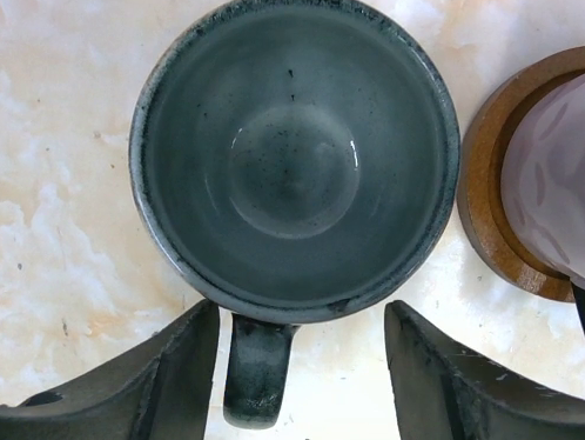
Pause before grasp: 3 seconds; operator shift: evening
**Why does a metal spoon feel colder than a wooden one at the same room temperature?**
Metal conducts heat away from your hand faster than wood does.

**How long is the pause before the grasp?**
3 seconds

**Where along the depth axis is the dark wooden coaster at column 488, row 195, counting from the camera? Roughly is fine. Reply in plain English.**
About 20 cm.

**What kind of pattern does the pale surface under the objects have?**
Marbled, with small dark specks

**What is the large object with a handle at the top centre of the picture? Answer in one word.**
Mug

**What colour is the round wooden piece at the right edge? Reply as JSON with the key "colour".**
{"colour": "brown"}

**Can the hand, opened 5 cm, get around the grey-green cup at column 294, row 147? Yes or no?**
no

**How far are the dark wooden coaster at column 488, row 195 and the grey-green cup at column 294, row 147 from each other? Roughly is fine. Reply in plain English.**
Roughly 9 cm in a straight line.

